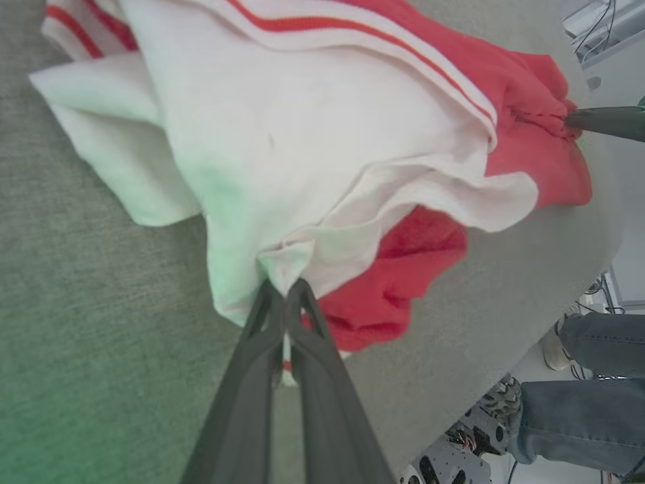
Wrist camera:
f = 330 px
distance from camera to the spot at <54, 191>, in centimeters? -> I'd say 9.1 centimeters.
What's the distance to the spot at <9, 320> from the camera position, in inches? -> It's 3.2 inches away.
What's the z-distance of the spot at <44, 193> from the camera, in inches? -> It's about 3.5 inches away.
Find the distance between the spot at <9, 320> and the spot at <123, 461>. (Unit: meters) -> 0.054 meters or so.
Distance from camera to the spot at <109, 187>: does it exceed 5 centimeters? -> Yes
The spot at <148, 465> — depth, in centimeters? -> 10.0 centimeters or so.
